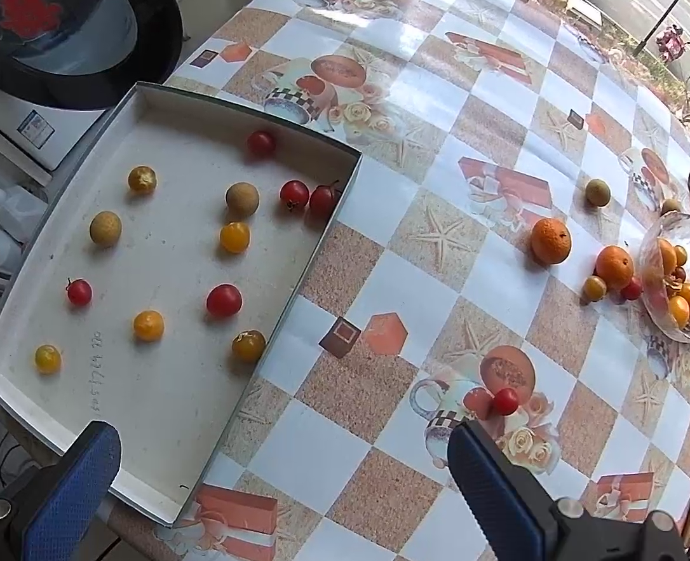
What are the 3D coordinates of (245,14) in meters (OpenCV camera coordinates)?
(-0.095, -0.297, 0.349)

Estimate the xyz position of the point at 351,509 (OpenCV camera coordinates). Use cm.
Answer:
(1.0, 16.2, 24.4)

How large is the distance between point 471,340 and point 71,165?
108.9cm

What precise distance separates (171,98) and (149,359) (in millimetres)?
219

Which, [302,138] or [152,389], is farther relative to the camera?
[302,138]

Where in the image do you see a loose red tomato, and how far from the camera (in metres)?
(504, 401), 0.260 metres

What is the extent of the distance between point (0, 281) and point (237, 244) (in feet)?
1.836

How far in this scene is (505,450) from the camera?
264 mm

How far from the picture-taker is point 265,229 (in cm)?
28.4

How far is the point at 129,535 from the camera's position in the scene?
0.215m

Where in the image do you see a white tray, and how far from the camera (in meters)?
(166,452), 0.235 meters

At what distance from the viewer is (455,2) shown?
1.248 feet

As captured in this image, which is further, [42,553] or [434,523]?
[434,523]

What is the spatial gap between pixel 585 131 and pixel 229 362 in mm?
423

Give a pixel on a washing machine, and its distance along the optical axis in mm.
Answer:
[64,14], 396 mm

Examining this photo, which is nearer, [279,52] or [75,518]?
[75,518]

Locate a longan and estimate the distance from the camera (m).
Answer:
(596, 193), 0.310 m

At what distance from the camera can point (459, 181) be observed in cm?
31.4

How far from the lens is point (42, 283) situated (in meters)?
0.256

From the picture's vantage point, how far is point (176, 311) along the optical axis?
261mm

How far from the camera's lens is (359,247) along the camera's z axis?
292 mm
